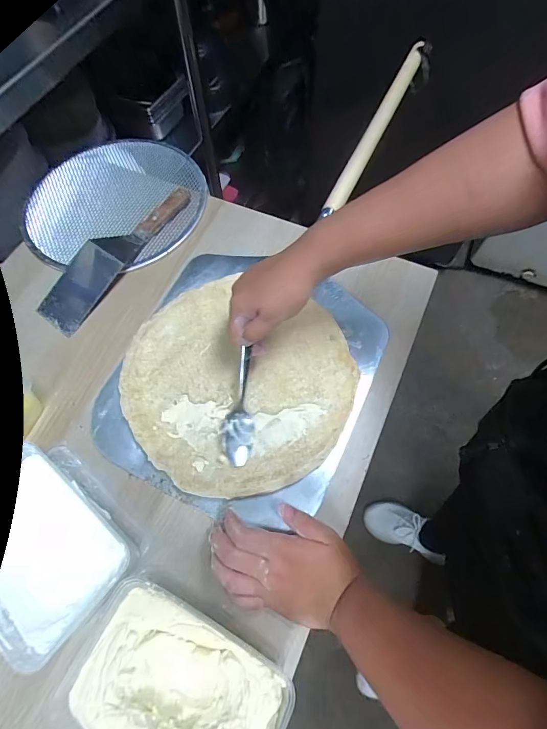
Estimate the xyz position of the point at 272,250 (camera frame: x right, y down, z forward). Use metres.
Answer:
(-0.001, -0.180, 0.588)

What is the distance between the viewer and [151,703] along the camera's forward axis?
311 mm

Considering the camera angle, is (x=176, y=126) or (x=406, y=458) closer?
(x=176, y=126)

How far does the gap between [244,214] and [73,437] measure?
40.5 cm

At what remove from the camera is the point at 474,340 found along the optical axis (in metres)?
1.275

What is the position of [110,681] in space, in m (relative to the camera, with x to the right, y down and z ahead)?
(-0.134, 0.261, 0.306)

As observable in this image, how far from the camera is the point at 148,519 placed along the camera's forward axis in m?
0.407

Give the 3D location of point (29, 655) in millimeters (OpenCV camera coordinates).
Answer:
(-203, 242, 309)

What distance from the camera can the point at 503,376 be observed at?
1241mm

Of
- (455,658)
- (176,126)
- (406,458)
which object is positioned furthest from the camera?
(406,458)

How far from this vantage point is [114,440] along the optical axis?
0.446m

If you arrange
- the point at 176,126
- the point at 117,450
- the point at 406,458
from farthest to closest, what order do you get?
the point at 406,458, the point at 176,126, the point at 117,450

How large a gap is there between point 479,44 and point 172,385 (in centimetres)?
84.8

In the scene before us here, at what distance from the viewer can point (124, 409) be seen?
444 millimetres

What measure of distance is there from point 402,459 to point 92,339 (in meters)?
0.972

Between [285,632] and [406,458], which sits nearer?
[285,632]

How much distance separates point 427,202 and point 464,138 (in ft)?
0.181

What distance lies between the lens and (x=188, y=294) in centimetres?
50.6

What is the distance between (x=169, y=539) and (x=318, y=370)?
25.4cm

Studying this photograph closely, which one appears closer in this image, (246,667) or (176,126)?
(246,667)

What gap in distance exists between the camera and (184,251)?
22.20 inches

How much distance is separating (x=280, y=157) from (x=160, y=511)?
126.6 centimetres

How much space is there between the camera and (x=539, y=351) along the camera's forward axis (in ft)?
4.042
